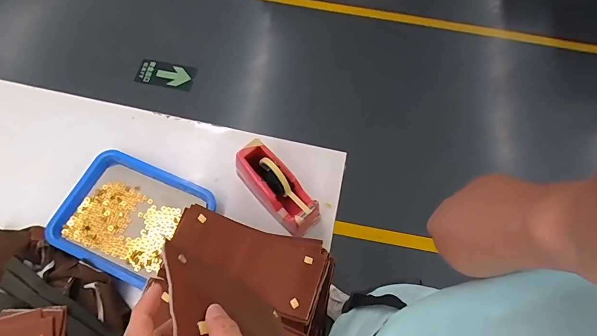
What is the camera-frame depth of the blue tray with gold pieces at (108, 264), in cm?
70.9
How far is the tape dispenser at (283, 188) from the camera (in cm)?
70.2
